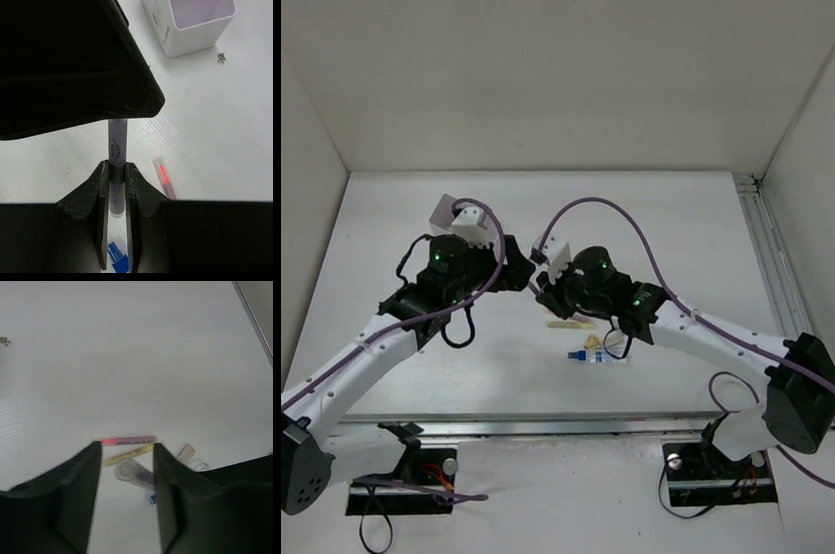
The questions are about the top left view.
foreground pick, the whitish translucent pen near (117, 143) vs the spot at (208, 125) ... The whitish translucent pen near (117, 143)
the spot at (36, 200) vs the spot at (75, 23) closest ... The spot at (75, 23)
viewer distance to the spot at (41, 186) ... 12.3 inches
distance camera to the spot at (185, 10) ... 14.5 inches
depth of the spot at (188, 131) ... 13.8 inches
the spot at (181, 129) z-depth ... 13.8 inches
